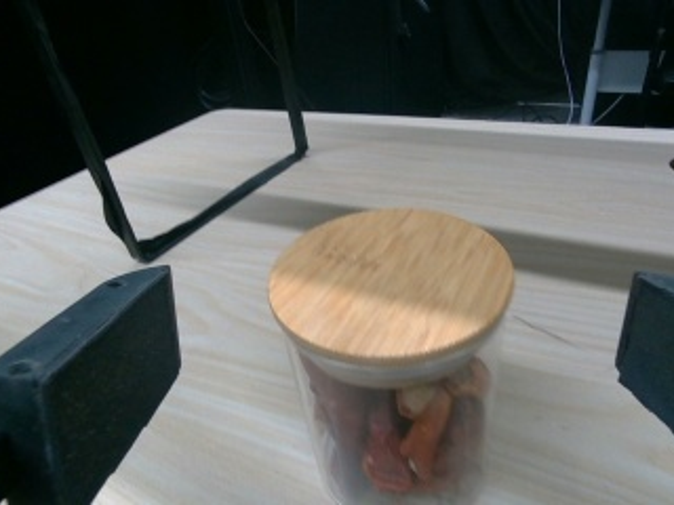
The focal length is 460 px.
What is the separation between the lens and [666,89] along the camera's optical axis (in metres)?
1.240

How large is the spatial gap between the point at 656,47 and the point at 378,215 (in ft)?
5.181

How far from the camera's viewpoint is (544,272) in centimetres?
25.2

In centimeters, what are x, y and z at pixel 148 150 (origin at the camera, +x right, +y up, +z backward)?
(-21.0, 11.5, -51.8)

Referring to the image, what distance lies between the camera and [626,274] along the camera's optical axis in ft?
0.792

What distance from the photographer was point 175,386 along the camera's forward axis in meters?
0.215

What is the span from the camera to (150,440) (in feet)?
0.627

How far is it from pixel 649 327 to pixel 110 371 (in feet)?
0.297

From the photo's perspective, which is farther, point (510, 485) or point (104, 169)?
point (104, 169)

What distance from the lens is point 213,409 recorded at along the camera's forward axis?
0.660 feet

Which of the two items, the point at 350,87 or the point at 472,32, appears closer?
the point at 350,87

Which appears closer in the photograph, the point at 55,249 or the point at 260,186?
the point at 55,249

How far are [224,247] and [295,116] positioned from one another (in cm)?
17.0

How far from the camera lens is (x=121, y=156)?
0.511m

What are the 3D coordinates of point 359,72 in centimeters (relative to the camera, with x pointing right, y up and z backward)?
(8.1, 64.5, -163.2)

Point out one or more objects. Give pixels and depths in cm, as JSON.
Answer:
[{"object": "jar", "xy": [392, 285], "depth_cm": 12.1}]

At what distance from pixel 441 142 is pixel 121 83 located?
1162 millimetres

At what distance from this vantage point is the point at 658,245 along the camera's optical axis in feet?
0.854
